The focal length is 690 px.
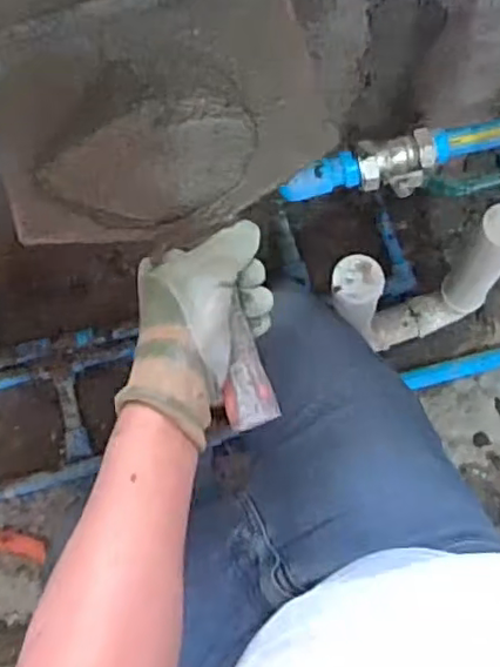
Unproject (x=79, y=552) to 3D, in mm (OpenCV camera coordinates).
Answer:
(-94, 121, 418)

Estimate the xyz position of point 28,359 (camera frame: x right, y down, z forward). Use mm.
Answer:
(-288, 31, 950)

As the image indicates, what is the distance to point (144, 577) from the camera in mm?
416

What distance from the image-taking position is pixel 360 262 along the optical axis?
683 millimetres

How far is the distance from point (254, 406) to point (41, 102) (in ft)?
0.863

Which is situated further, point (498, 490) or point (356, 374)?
point (498, 490)

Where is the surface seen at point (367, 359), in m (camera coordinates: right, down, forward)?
(0.122, 0.026, 0.708)

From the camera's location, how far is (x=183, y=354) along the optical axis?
0.448m

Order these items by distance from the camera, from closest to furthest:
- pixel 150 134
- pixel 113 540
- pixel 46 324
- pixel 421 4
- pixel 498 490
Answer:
pixel 113 540 → pixel 150 134 → pixel 421 4 → pixel 498 490 → pixel 46 324

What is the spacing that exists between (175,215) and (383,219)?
1.765ft

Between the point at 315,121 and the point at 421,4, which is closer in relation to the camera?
the point at 315,121

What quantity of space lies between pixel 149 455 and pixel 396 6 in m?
0.463

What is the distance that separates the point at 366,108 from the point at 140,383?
1.647 feet

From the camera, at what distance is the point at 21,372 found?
3.129 feet

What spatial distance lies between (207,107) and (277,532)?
37.9 cm

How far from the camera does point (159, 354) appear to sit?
447 mm

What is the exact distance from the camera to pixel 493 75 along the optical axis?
0.786 metres

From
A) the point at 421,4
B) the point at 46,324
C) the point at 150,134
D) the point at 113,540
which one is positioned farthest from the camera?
the point at 46,324

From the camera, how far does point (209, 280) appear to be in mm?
459

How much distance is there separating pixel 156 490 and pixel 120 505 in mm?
22

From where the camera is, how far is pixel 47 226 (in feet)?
1.697

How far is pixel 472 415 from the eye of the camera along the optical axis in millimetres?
932

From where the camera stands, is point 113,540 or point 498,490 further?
point 498,490
